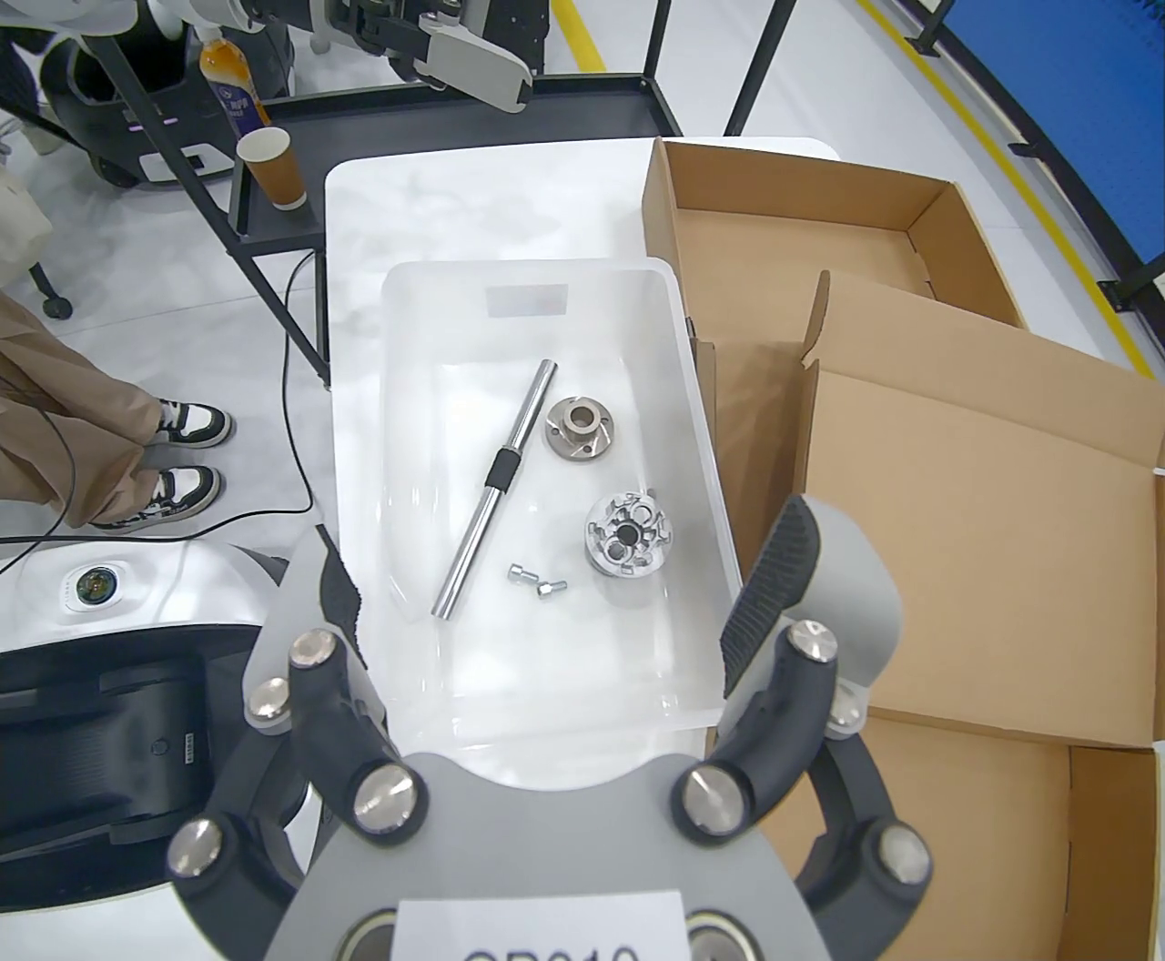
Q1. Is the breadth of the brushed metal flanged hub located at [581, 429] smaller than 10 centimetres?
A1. Yes

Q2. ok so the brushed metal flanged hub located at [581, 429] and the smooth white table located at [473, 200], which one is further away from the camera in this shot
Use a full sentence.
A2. Comparing the smooth white table located at [473, 200] and the brushed metal flanged hub located at [581, 429], the more distant object is the smooth white table.

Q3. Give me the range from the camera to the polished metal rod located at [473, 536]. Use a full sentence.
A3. Measured from the camera, the polished metal rod located at [473, 536] is 0.322 metres away.

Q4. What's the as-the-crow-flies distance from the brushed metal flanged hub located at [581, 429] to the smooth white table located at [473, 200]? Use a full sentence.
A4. The straight-line distance between the brushed metal flanged hub located at [581, 429] and the smooth white table located at [473, 200] is 0.299 metres.

